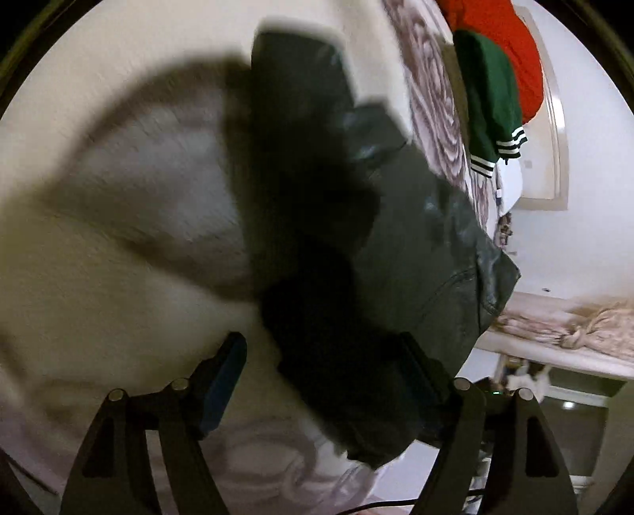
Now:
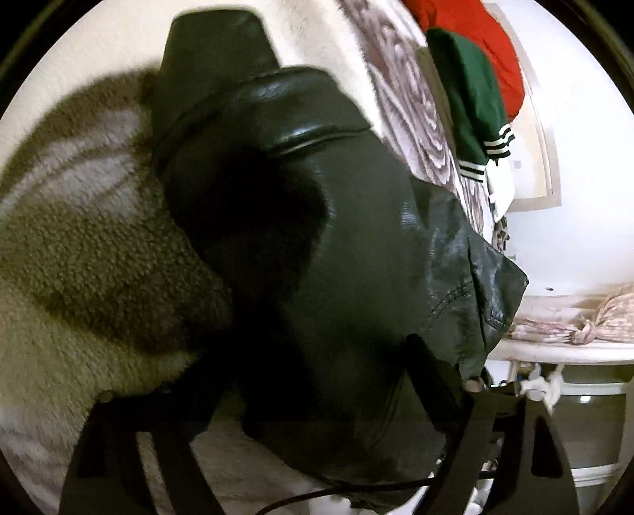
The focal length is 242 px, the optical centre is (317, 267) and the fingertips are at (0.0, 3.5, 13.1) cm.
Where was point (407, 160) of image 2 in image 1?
[426, 153]
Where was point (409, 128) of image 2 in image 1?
[430, 124]
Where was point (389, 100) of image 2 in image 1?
[415, 98]
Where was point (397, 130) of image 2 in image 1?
[420, 125]
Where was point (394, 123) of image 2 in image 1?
[418, 120]
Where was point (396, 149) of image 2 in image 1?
[417, 144]
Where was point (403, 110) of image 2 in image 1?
[426, 106]
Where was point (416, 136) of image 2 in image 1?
[435, 130]
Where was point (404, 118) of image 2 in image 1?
[426, 114]
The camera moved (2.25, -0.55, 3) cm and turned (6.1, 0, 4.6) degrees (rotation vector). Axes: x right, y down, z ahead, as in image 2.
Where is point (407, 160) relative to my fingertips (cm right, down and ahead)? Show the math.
Same point in image 1: (426, 153)
Lens distortion: too large to triangulate
Estimated depth ≈ 21.6 cm
Right of the camera ≈ 9.2 cm
Down from the camera ≈ -10.9 cm
Offset = (right, down, depth) − fingertips = (9.2, -10.9, 21.6) − (0.0, 3.5, 13.1) = (9.2, -14.4, 8.5) cm
Would the fingertips close on that exact spot? no
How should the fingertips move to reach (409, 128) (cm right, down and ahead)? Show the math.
Same point in image 1: (430, 124)
Lens distortion: too large to triangulate
Estimated depth ≈ 22.6 cm
Right of the camera ≈ 10.4 cm
Down from the camera ≈ -15.6 cm
Offset = (right, down, depth) − fingertips = (10.4, -15.6, 22.6) − (0.0, 3.5, 13.1) = (10.4, -19.1, 9.5) cm
Would the fingertips close on that exact spot? no
